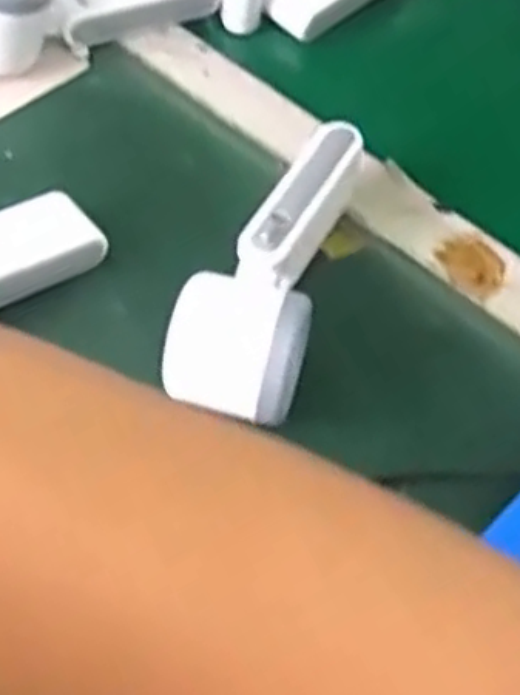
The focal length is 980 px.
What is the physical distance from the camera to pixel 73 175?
54.4 cm

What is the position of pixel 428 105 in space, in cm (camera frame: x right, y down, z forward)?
(11.2, -16.3, 66.9)

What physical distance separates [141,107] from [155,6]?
0.270 ft

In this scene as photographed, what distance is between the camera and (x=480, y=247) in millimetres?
511

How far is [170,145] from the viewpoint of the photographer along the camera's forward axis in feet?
1.798

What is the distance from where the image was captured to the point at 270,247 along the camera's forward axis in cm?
44.8

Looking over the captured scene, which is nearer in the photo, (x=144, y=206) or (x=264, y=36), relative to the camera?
(x=144, y=206)

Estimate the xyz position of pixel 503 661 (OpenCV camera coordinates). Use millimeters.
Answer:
(40, 51, 168)

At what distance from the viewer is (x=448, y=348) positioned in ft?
1.576

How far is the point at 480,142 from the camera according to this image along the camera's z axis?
0.680 meters

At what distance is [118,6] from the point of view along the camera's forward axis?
591 millimetres

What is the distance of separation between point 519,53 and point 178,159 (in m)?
0.273

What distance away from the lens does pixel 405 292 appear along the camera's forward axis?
49.3 centimetres

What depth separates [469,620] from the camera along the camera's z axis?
0.168 m

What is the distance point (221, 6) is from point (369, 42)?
0.104 m

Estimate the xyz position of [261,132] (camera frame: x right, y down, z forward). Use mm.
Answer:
(0, -128, 583)

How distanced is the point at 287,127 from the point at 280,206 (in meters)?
0.152

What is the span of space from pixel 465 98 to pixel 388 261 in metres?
0.226

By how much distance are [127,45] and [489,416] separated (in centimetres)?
31.0
